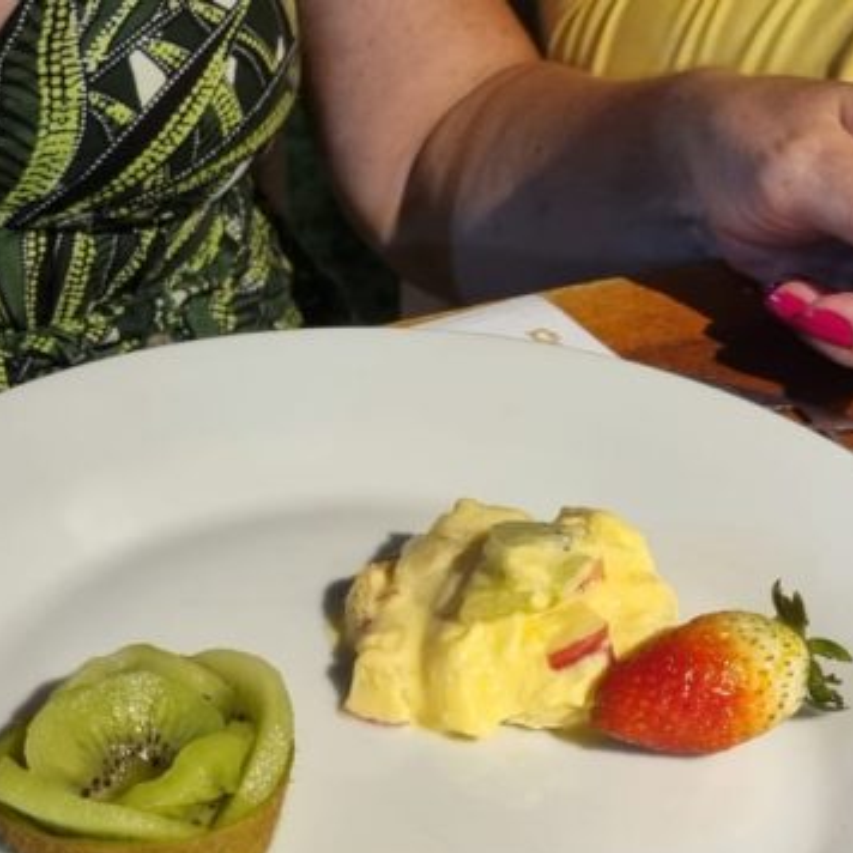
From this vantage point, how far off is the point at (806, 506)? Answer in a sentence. It's about 40 centimeters away.
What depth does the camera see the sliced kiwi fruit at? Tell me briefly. Looks like 36 centimeters.
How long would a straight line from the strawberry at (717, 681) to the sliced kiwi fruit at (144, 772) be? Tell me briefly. approx 10 centimeters
